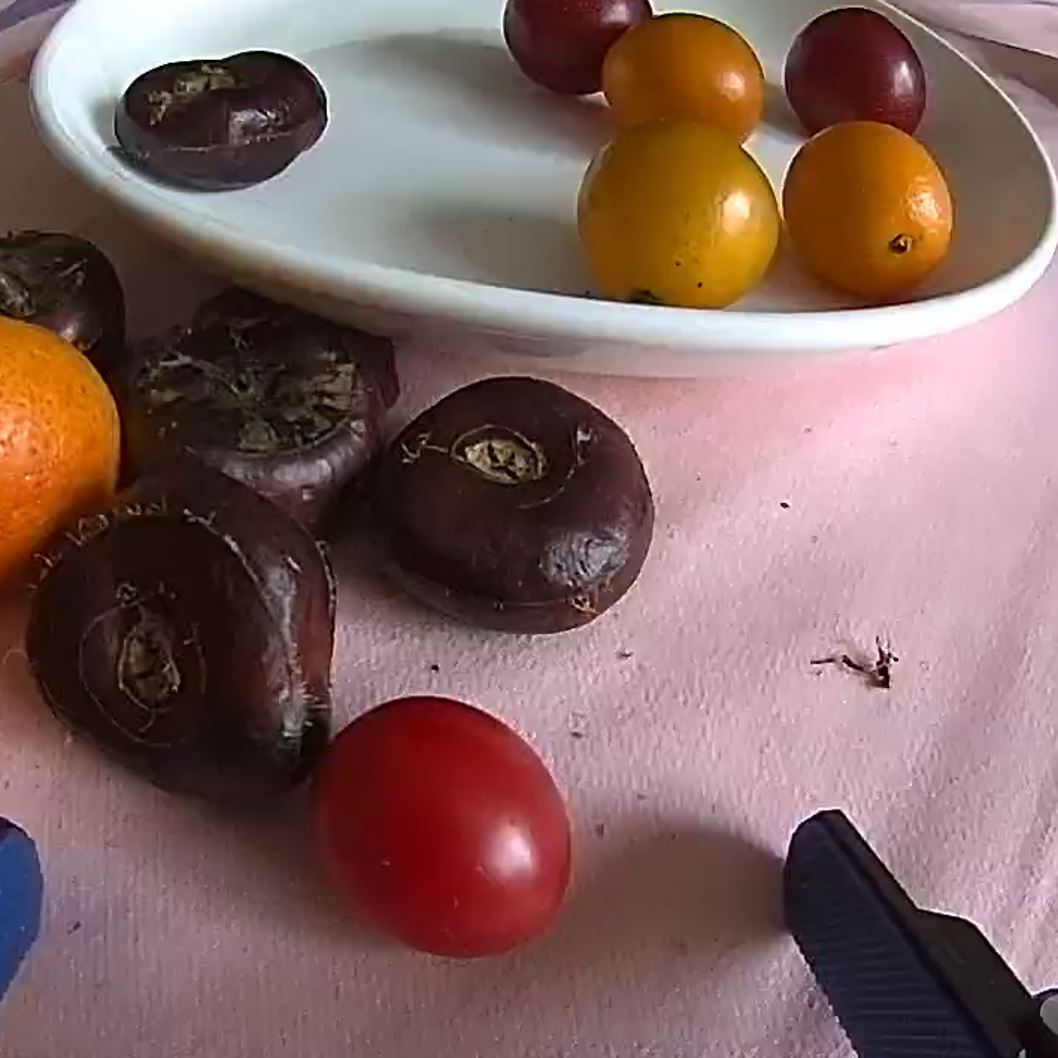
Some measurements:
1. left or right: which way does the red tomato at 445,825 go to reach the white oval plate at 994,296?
right
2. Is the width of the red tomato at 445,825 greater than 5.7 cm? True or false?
false
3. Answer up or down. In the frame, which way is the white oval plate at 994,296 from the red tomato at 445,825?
up
